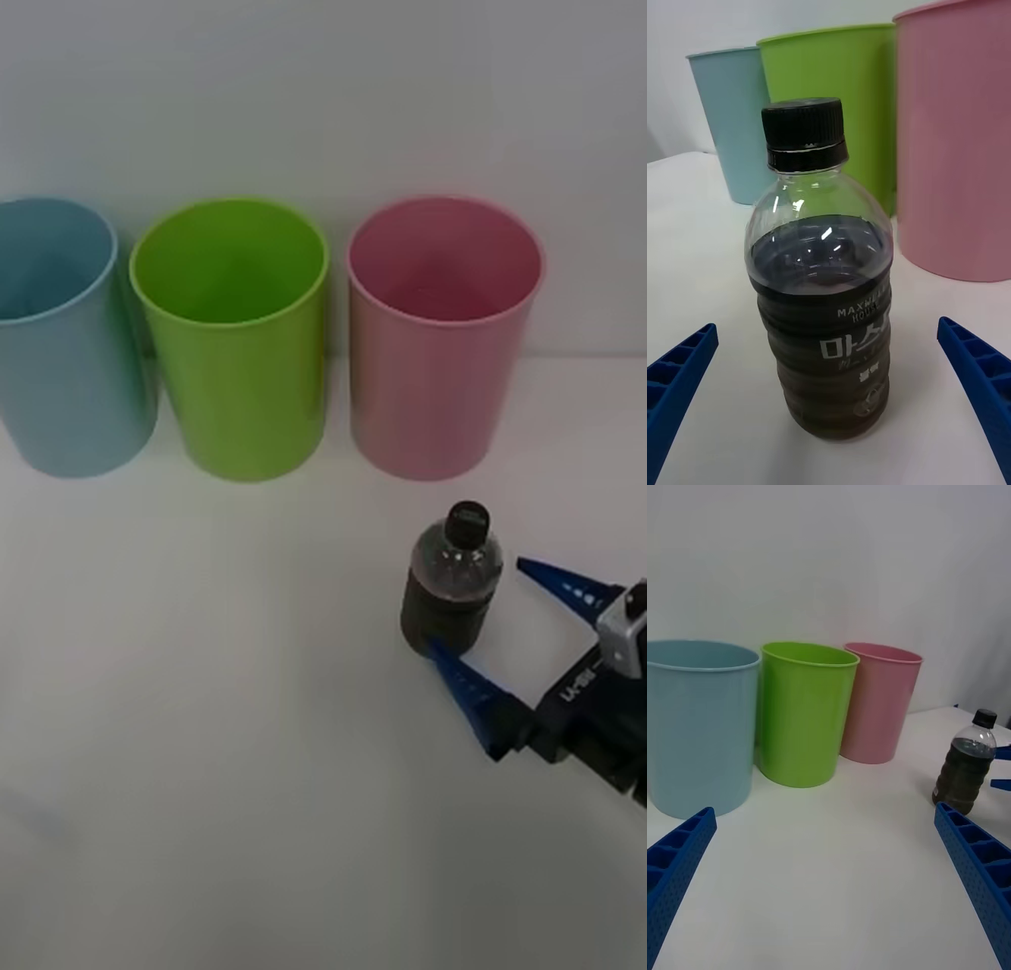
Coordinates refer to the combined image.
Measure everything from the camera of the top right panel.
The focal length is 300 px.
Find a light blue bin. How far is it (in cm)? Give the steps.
Location: (732, 122)
Edges: (723, 51), (754, 202)
Size in pixels = √((754 - 723)² + (202 - 51)²) = 154 px
Physical size ≈ 21.6 cm
Depth = focal length · physical size / size in pixels = 300 · 21.6 / 154 = 42.1 cm
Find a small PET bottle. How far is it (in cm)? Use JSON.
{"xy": [823, 288], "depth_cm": 11.4}
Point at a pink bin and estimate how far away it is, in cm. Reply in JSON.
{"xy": [958, 144], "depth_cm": 23.3}
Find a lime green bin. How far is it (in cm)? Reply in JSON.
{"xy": [863, 98], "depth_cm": 31.0}
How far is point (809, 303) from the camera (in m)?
0.116
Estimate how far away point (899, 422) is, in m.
0.185
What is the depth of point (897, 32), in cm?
24.1
